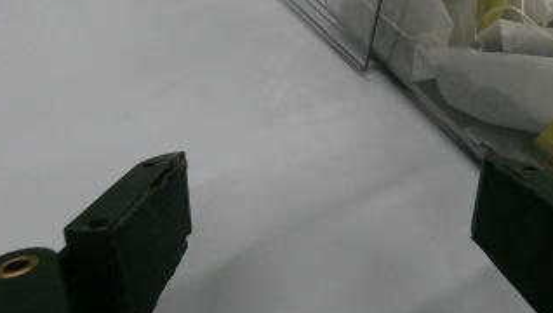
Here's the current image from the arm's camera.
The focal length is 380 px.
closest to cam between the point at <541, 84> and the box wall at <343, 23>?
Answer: the point at <541, 84>
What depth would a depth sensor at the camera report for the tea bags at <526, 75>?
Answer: around 10 cm
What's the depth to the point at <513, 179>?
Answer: around 8 cm
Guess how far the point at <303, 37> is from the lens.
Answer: around 18 cm
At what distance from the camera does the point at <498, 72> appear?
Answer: around 11 cm
